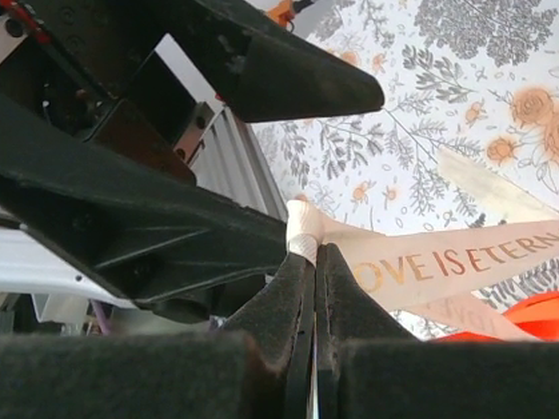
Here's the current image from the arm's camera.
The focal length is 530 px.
The spot at (419,62) is at a depth of 47.8 cm.
Of the spot at (18,139) and the spot at (326,291), the one farther from the camera is the spot at (18,139).
In the real scene, the spot at (314,244) and the spot at (324,22) are separated by 54.6 cm, point to point.
The spot at (99,43) lies at roughly 19.3 cm from the camera.
distance from the spot at (420,323) to the spot at (326,291) is roughly 32.1 cm
The spot at (420,323) is at a depth of 40.0 cm.
A string stretched from the spot at (18,139) to the spot at (99,43) would measure 6.0 cm.
Comparing the spot at (314,244) with the spot at (324,22), the nearer to the camera is the spot at (314,244).
